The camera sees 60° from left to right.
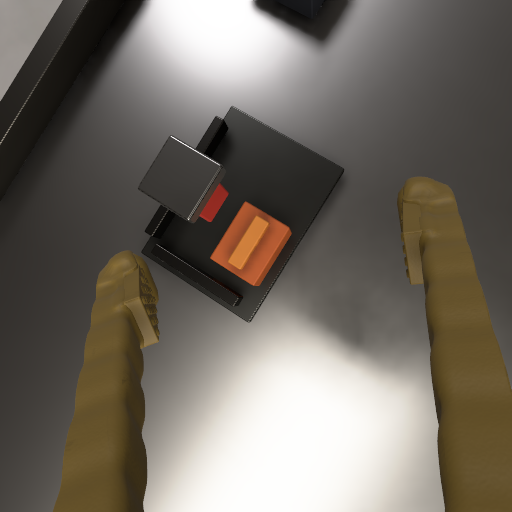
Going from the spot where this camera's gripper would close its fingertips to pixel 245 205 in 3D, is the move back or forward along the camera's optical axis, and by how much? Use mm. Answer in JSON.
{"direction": "forward", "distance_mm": 283}

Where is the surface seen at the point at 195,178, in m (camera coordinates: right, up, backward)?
(-0.038, 0.049, -0.281)

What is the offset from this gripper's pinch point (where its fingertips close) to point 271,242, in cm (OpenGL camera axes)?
(1.0, 0.9, -27.6)

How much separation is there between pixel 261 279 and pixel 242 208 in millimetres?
78

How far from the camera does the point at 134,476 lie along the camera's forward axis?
8.6cm

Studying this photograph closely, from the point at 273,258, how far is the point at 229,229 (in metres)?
0.055

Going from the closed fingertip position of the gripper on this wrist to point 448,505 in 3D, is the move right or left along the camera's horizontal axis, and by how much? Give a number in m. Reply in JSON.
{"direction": "right", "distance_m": 0.020}

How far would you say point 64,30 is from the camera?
0.504m

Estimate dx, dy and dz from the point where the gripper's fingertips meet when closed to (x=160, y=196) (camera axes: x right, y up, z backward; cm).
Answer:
(-6.7, 3.3, -11.0)

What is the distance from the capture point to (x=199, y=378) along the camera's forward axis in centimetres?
50.1

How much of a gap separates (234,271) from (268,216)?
0.066 m

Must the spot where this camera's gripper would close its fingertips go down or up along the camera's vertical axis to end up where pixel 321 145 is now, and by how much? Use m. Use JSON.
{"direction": "up", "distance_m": 0.121}

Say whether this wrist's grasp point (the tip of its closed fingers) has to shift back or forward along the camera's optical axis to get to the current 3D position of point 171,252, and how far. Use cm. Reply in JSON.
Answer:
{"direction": "forward", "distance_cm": 30.7}

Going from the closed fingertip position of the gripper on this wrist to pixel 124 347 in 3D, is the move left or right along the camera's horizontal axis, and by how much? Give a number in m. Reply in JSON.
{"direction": "left", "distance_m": 0.042}

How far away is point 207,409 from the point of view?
0.497 m

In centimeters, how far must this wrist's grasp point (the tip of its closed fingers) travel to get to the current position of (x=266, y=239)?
27.8

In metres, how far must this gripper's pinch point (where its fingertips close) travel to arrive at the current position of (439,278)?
0.077

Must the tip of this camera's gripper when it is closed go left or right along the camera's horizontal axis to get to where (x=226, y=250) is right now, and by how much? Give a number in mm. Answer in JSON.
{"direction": "left", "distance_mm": 36}

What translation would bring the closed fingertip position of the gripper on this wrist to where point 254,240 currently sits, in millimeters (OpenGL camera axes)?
(-8, 11, -271)

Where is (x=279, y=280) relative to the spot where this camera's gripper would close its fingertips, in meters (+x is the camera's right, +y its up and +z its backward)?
(0.020, -0.032, -0.324)
